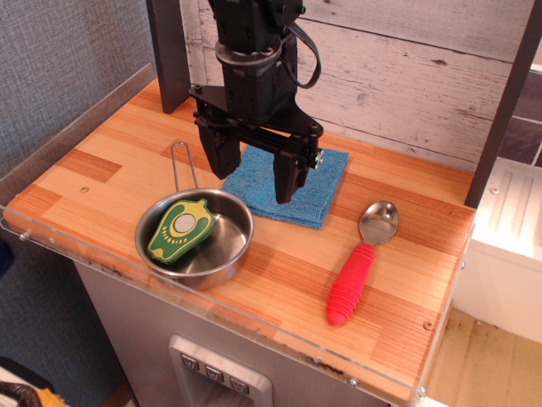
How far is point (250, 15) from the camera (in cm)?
28.1
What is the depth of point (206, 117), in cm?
35.9
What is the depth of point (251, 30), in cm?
28.7
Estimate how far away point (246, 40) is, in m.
0.293
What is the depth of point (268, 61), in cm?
29.9
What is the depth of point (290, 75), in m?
0.338
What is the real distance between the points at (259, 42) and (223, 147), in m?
0.101
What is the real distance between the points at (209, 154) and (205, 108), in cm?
3.4
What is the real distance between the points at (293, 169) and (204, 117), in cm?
7.6
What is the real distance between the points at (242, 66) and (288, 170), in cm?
7.5
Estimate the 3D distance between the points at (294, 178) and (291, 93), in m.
0.058
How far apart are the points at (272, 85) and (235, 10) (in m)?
0.054
